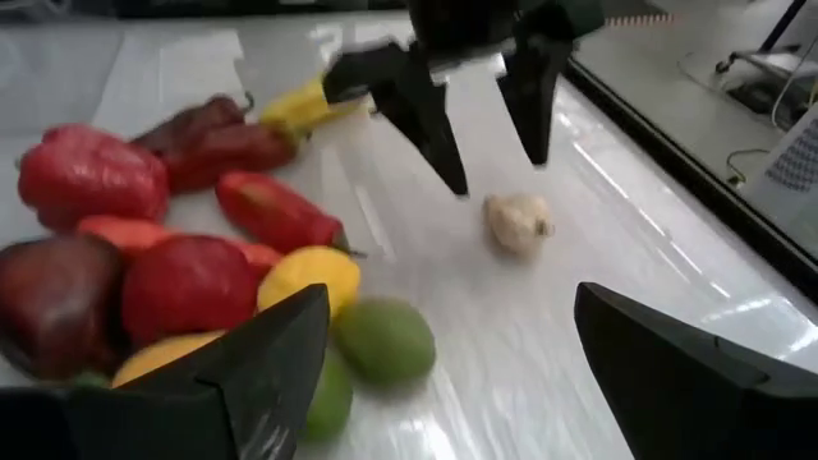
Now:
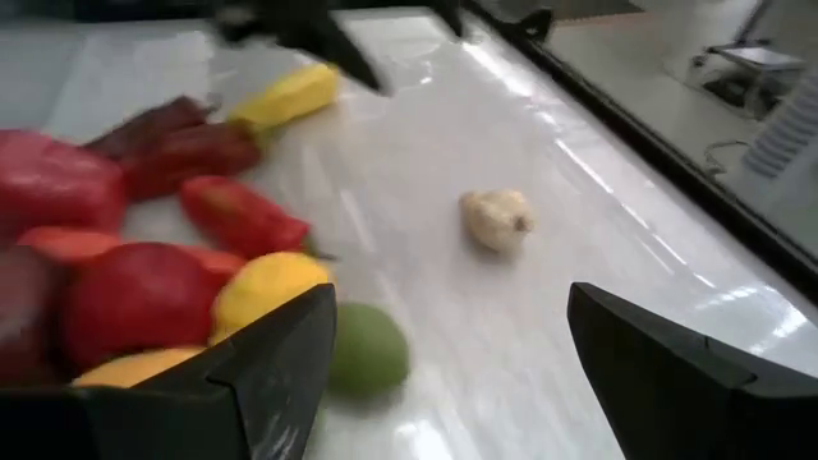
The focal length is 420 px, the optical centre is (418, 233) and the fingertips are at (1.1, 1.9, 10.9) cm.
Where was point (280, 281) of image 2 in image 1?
[314, 275]
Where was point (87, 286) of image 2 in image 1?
[139, 273]
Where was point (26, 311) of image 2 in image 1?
[86, 292]
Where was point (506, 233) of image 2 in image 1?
[528, 237]
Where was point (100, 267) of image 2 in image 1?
[151, 255]
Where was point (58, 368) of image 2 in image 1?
[115, 345]
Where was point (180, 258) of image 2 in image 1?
[224, 250]
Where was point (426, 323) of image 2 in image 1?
[449, 317]
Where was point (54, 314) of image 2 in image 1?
[114, 296]
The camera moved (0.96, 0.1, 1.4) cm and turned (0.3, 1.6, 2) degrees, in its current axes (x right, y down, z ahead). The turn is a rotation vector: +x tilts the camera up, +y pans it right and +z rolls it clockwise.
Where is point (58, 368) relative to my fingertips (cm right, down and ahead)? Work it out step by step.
In image 1: (115, 345)
Lens distortion: small
Corrected for the turn = (115, 345) rotated by (-0.3, -1.6, -2) degrees = (101, 361)
Shift in x = 101 - 58 = 43 px
Pixels from centre = 101 - 418 = -317 px
Depth = (focal length * move right - pixels from centre * move ahead) / shift = (420 * 0.96 - (-317) * 1.4) / 43 = (403.2 - (-443.8)) / 43 = 847 / 43 = 19.7 cm
Right of the camera ~ -17.2 cm
Down from the camera ~ 6.4 cm
Offset = (right, down, depth) - fingertips = (-17.2, 6.4, 19.7) - (1.1, 1.9, 10.9) = (-18.3, 4.5, 8.8) cm
Between the fingers? no
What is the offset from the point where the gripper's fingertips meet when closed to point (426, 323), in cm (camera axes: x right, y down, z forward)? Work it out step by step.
In image 1: (449, 317)
Lens distortion: small
Corrected for the turn = (449, 317) rotated by (-0.3, -1.6, -2) degrees = (440, 318)
Shift in x = 440 - 426 = 14 px
Pixels from centre = 440 - 418 = 22 px
Depth = (focal length * move right - pixels from centre * move ahead) / shift = (420 * 0.96 - 22 * 1.4) / 14 = (403.2 - 30.8) / 14 = 372.4 / 14 = 26.6 cm
Right of the camera = (x - centre x) * depth / focal length = (426 - 418) * 26.6 / 420 = 0.5 cm
Down from the camera = (y - centre y) * depth / focal length = (323 - 233) * 26.6 / 420 = 5.7 cm
Offset = (right, down, depth) - fingertips = (0.5, 5.7, 26.6) - (1.1, 1.9, 10.9) = (-0.6, 3.8, 15.7) cm
Between the fingers? no
